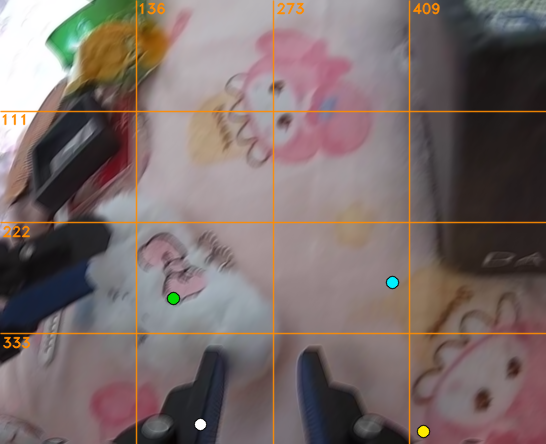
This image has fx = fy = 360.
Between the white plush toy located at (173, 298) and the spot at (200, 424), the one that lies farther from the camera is the white plush toy located at (173, 298).
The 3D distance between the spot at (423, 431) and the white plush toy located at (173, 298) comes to 11 centimetres.
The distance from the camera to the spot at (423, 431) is 9 centimetres.
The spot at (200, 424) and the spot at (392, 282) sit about 8 centimetres from each other.
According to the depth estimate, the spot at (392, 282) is 12 centimetres from the camera.
